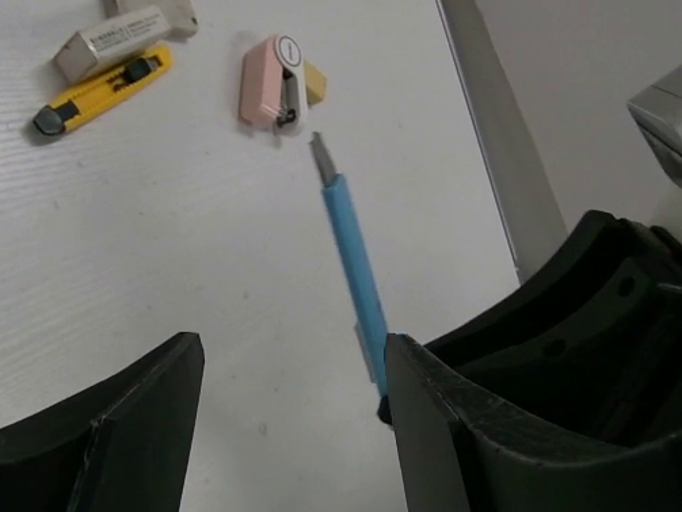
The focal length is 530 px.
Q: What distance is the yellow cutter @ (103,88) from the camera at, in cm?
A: About 27.2 cm.
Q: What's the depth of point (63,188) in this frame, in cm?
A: Maybe 25.0 cm.
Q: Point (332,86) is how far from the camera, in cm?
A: Somewhere near 44.3 cm.
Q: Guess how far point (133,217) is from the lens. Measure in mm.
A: 278 mm from the camera.
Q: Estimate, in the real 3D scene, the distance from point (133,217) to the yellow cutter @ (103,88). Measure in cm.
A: Straight line: 6.8 cm.
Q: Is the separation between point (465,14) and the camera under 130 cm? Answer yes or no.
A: yes
